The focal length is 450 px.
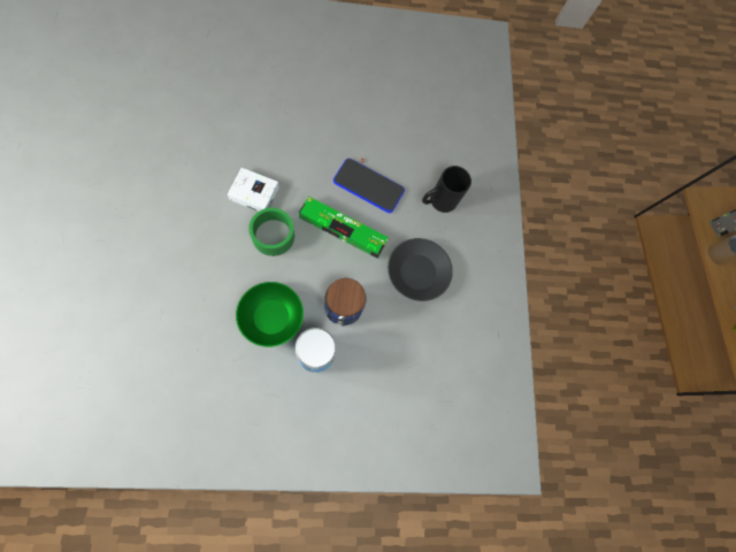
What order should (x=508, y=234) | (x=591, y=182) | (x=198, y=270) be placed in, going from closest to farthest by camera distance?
(x=198, y=270) → (x=508, y=234) → (x=591, y=182)

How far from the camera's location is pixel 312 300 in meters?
0.939

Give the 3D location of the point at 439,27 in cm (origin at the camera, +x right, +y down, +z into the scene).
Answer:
(19.0, -65.9, 118.1)

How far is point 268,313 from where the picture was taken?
3.011 feet

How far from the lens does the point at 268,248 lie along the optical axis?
0.913 m

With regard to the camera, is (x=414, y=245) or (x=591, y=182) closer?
(x=414, y=245)

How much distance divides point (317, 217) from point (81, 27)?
750 millimetres

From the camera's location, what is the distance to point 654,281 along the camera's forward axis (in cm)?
181.8

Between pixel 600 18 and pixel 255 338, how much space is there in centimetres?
235.9

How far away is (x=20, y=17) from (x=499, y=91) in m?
1.168

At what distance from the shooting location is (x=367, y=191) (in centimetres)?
101.5

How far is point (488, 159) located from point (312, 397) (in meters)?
0.690

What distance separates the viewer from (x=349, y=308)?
33.16 inches

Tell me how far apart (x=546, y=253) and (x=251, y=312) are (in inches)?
52.39

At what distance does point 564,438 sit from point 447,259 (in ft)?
3.415

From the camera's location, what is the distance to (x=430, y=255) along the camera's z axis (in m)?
0.988

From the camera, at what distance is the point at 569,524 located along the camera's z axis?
1.533m

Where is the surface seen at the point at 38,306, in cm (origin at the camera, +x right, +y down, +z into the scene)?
(-64.7, 6.0, 87.7)

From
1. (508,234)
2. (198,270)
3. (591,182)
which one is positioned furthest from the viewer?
(591,182)

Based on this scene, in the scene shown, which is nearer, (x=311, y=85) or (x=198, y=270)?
(x=198, y=270)

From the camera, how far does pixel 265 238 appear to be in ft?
3.169

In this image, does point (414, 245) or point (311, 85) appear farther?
point (311, 85)

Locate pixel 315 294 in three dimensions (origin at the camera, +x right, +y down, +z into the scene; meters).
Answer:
(-0.111, 0.040, 0.943)
